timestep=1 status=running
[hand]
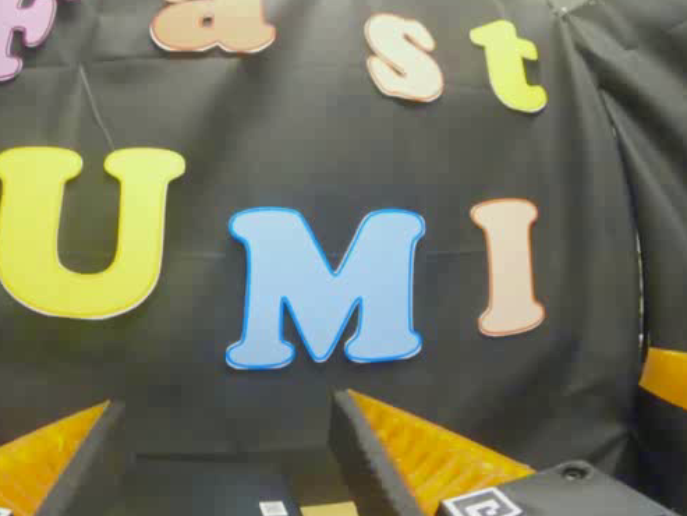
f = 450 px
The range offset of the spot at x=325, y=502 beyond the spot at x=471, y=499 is 0.69 metres.
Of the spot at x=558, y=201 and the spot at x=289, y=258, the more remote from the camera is the spot at x=558, y=201.
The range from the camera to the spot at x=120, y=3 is 0.70 metres.
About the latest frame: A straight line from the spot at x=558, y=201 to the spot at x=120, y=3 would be 1.09 metres long.
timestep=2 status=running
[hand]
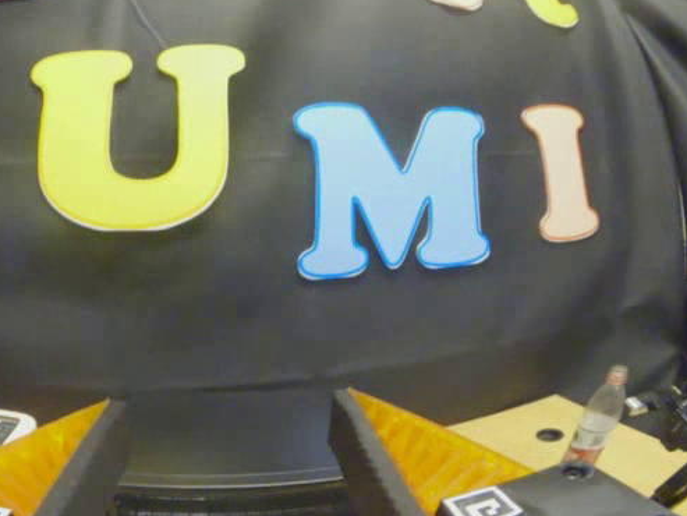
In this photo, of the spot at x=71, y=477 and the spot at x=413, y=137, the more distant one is the spot at x=413, y=137.
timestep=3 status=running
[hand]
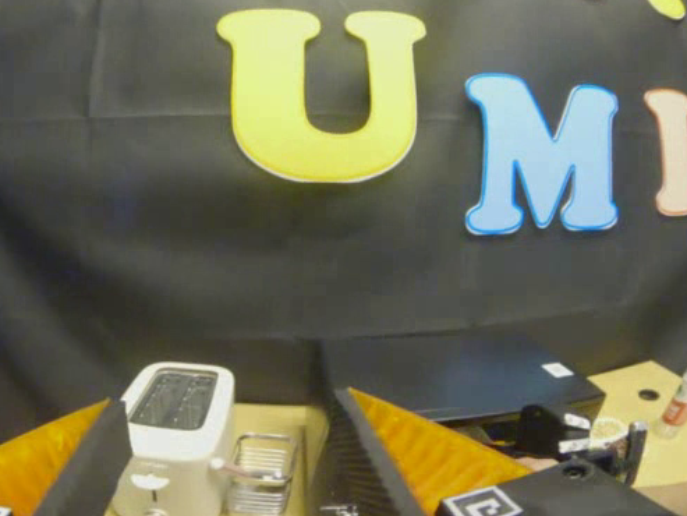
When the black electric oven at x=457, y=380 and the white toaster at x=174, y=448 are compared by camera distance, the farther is the black electric oven.
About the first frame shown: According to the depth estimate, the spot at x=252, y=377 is 0.74 metres from the camera.
